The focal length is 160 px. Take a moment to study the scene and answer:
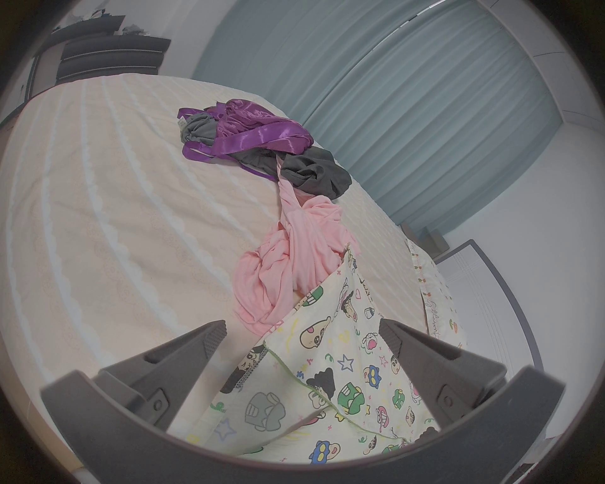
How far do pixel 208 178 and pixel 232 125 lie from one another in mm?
122

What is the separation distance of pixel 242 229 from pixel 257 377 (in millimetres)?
197

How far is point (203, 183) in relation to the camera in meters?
0.241

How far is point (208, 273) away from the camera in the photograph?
0.175 metres

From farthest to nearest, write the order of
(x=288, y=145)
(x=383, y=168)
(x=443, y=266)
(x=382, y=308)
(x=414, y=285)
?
(x=383, y=168), (x=443, y=266), (x=414, y=285), (x=382, y=308), (x=288, y=145)

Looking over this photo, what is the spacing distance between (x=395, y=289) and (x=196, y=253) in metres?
0.549

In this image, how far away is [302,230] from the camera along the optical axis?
9.23 inches

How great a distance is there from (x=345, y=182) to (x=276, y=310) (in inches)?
15.47

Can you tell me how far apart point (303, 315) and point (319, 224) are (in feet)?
0.614

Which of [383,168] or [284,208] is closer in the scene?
[284,208]

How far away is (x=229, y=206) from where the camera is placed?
0.820ft

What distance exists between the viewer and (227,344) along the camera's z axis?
146 mm

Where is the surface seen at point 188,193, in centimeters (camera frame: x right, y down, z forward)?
(-17.0, -7.3, 21.2)

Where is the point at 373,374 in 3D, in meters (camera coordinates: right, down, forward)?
(0.129, 0.238, 0.227)

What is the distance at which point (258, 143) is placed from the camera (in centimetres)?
29.6

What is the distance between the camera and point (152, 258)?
0.138 metres

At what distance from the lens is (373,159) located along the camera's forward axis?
1.200 metres

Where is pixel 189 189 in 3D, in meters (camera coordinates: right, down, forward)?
(-0.173, -0.081, 0.216)

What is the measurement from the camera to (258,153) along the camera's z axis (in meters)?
0.348

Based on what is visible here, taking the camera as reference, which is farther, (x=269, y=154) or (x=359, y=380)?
(x=269, y=154)

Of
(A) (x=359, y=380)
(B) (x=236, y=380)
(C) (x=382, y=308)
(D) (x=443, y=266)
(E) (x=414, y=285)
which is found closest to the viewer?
(B) (x=236, y=380)

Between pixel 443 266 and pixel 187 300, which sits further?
pixel 443 266

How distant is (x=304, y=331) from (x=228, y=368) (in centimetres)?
9.8
